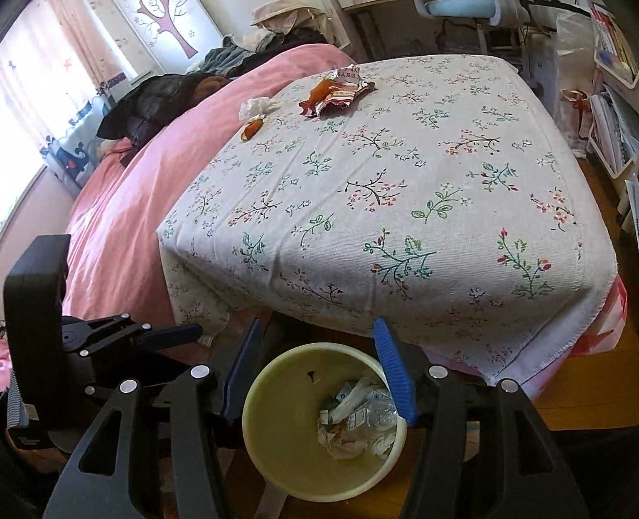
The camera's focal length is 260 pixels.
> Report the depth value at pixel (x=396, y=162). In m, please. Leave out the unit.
0.206
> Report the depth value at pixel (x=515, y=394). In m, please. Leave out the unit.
0.055
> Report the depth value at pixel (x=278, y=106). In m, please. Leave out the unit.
0.434
